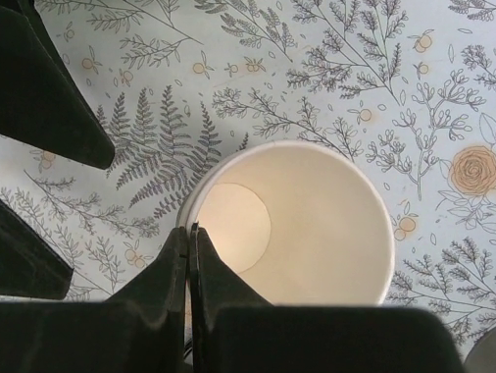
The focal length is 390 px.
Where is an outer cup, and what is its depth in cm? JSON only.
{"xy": [328, 253], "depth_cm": 18.0}
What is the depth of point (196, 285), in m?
0.092
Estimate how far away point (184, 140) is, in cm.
30.8
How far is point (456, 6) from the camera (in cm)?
28.6
